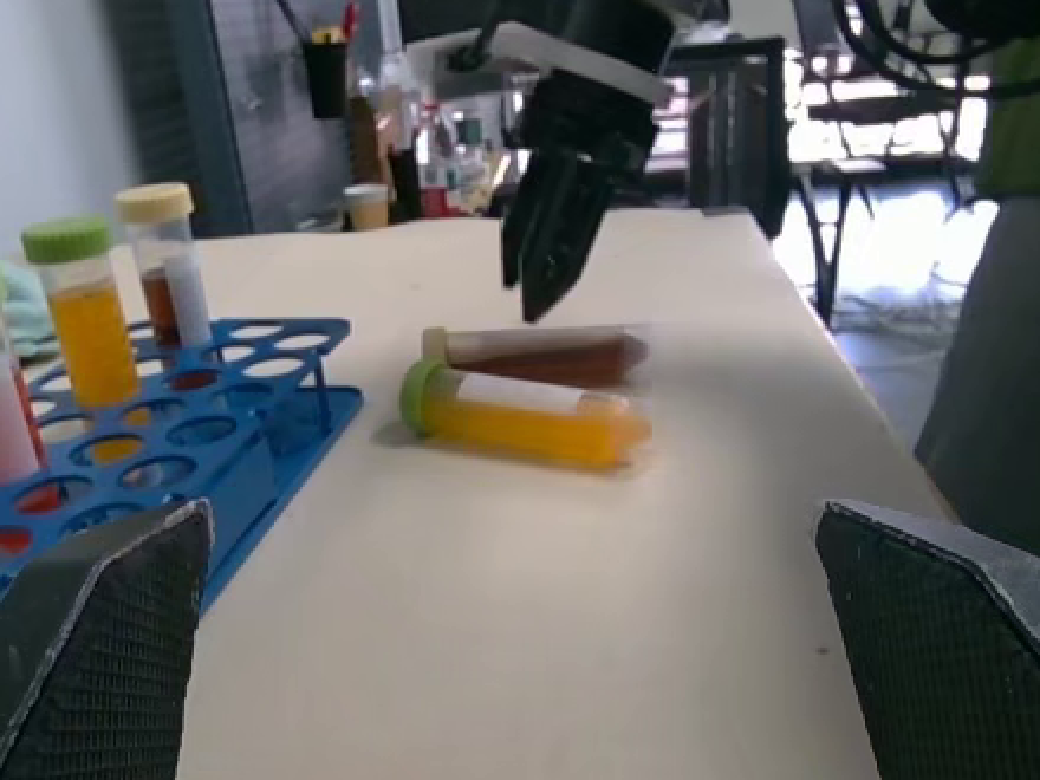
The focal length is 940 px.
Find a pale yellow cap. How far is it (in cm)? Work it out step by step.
Position in the image: (150, 202)
Edges: (119, 208), (192, 200)
Span in the image = sqrt((192 - 119)^2 + (208 - 200)^2) = 73 px
Actual span: about 3.3 cm
Distance = focal length * actual span / span in the image = 940 * 3.3 / 73 = 42.5 cm
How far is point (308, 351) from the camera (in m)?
0.430
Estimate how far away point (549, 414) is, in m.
0.395
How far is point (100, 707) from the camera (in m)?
0.072
